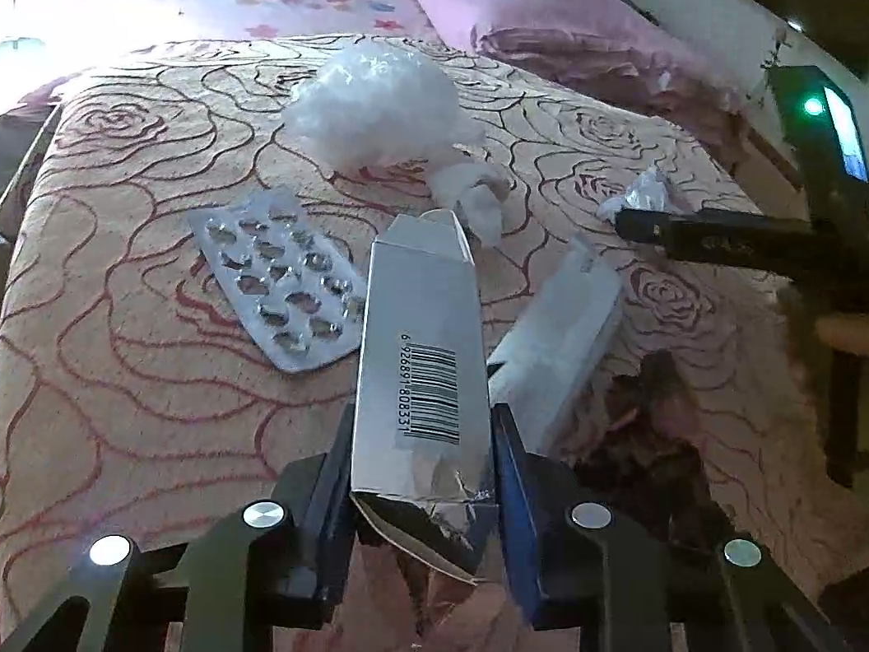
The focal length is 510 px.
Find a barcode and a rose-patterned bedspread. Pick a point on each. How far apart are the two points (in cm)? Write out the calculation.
Barcode: pixel (429, 372), depth ≈ 11.4 cm
Rose-patterned bedspread: pixel (136, 412), depth ≈ 15.0 cm
Offset across the image ≈ 10.1 cm
Depth offset = 15.0 − 11.4 = 3.6 cm
Straight-line distance = √(offset across the image² + depth offset²) = √(10.1² + 3.6²) = 10.7 cm
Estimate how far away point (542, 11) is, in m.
0.786
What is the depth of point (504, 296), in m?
0.240
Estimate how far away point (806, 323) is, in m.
0.201
